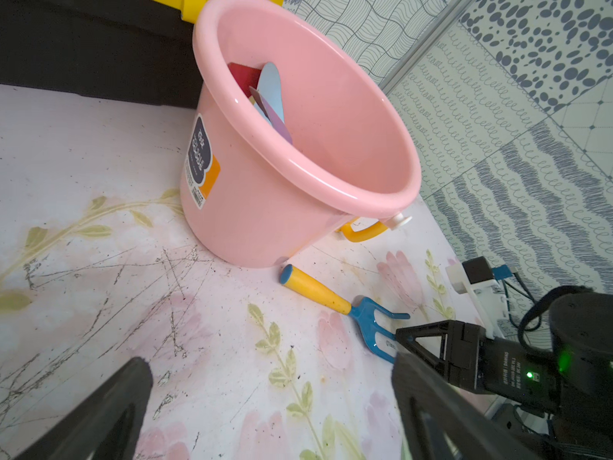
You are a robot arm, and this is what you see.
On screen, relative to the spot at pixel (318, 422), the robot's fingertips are higher.
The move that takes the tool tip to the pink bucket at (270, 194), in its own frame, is 0.0 inches left, 0.9 inches up and 4.4 inches forward.
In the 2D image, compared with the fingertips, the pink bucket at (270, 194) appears higher.
